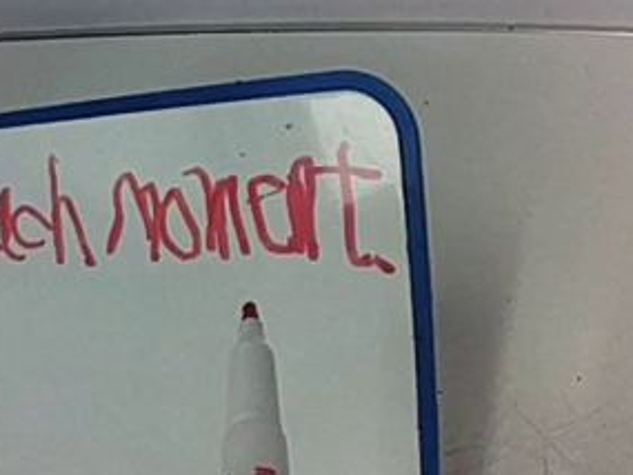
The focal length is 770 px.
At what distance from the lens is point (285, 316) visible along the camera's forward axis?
0.245 m

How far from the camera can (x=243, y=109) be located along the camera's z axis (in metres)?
0.235

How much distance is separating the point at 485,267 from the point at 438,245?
3.3 centimetres

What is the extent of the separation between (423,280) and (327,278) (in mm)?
30

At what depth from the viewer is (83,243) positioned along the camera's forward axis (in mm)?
261

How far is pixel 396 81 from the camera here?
57.7 centimetres

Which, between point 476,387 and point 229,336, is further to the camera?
point 476,387

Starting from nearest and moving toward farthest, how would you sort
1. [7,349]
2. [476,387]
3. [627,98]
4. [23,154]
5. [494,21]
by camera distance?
[23,154], [7,349], [476,387], [627,98], [494,21]

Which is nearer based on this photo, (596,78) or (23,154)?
(23,154)

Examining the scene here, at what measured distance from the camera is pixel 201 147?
24.1 cm

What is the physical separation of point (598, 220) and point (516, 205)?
52 mm

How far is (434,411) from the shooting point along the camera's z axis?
0.243m

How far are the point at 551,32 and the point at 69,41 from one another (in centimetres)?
50.3

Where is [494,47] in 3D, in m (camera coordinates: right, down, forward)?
(0.141, -0.147, 0.579)

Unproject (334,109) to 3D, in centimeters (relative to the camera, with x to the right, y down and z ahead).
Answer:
(0.5, -3.8, 22.8)

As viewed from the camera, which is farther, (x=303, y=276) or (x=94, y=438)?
(x=94, y=438)

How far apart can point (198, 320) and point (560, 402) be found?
0.635ft

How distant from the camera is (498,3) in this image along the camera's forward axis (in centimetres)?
62.1

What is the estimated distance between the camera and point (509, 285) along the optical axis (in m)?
0.412

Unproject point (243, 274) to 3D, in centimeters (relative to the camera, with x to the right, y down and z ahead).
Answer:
(-2.4, 1.2, 24.6)

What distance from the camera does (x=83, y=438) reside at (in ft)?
0.913

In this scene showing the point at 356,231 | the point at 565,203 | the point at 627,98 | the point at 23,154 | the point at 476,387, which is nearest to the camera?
the point at 356,231

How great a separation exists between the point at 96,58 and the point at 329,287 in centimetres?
57.4
